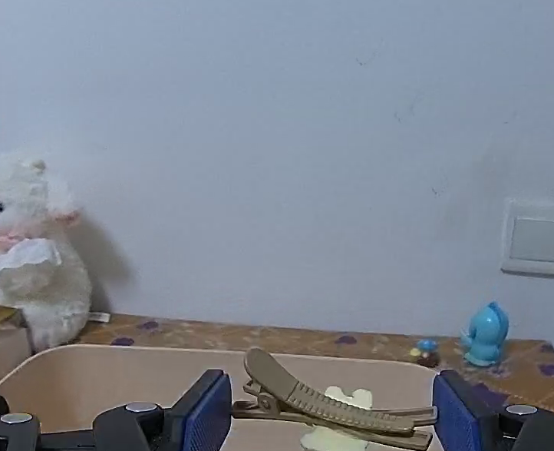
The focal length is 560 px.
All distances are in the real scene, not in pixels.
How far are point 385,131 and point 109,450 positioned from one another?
59.9 cm

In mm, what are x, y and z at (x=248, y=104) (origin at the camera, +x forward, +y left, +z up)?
(663, 35, 141)

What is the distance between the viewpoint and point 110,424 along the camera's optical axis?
0.091m

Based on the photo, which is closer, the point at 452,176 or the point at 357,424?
the point at 357,424

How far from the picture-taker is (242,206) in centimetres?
69.4

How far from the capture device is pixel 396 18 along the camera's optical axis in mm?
611

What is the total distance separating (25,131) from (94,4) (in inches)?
7.62

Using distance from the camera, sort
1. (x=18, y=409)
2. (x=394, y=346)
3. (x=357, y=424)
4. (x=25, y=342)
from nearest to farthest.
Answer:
(x=357, y=424), (x=18, y=409), (x=25, y=342), (x=394, y=346)

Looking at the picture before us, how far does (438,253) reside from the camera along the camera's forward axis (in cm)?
66.9

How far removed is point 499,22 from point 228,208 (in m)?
0.390

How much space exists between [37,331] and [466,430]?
0.622m

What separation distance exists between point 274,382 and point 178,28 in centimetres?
59.0

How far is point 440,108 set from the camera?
62.7 centimetres

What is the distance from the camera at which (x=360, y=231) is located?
0.678 m

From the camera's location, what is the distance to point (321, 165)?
2.185 ft

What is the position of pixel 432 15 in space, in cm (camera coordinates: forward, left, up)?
(60.3, -17.1, 23.9)

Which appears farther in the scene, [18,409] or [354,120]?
[354,120]

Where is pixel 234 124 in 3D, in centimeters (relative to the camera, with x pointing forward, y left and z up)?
(67.1, 5.1, 11.9)

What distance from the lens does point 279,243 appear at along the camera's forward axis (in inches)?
27.47

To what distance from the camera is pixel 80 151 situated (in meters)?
0.712

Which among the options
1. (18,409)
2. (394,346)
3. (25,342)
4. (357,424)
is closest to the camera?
(357,424)

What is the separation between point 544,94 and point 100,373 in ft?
1.798

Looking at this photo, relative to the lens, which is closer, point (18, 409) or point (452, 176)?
point (18, 409)
